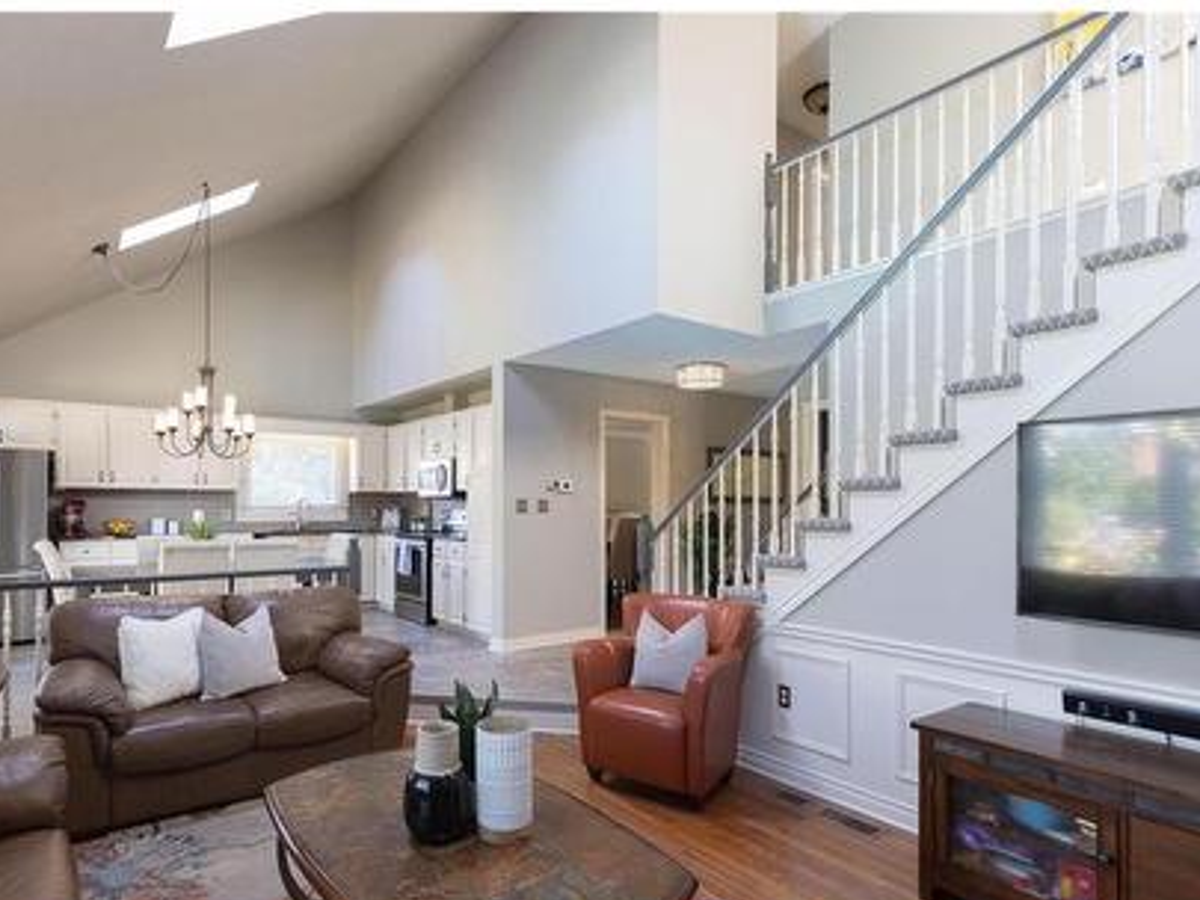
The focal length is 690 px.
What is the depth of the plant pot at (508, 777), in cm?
176.1
